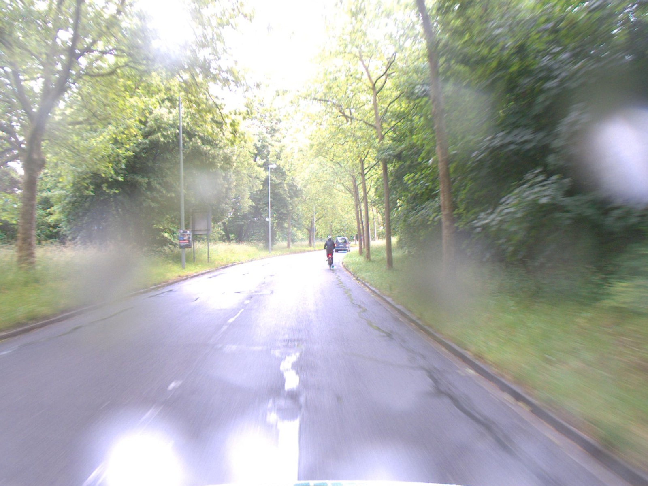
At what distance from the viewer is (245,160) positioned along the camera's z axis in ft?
196

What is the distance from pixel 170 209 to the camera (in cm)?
3634

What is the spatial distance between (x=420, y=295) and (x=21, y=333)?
8871 mm

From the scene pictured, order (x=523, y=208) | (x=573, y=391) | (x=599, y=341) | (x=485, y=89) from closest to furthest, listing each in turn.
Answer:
1. (x=573, y=391)
2. (x=599, y=341)
3. (x=523, y=208)
4. (x=485, y=89)

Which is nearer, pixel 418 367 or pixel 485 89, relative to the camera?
pixel 418 367

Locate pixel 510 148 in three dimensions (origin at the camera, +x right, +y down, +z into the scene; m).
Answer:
(3.89, -1.89, 13.69)

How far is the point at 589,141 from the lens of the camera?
39.6 ft

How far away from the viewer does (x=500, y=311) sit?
1130 centimetres

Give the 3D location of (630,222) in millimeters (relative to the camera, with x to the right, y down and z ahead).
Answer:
(5235, -325, 11268)

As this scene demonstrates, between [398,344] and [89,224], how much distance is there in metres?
28.5

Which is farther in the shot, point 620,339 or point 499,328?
point 499,328

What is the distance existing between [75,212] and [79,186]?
2557mm

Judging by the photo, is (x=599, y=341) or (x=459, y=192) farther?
(x=459, y=192)

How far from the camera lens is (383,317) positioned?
13.7 metres

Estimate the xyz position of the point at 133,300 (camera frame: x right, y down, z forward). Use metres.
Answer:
(-5.33, 1.53, 18.16)

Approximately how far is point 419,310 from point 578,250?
4.37 metres

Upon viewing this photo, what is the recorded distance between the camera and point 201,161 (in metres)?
37.4

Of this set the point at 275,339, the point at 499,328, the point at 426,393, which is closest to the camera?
the point at 426,393

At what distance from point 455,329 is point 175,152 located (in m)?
30.2

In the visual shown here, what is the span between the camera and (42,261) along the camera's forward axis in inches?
898

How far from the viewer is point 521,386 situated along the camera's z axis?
22.2 feet

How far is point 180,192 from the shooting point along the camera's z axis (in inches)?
1416

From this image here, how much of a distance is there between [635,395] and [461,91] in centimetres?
1374
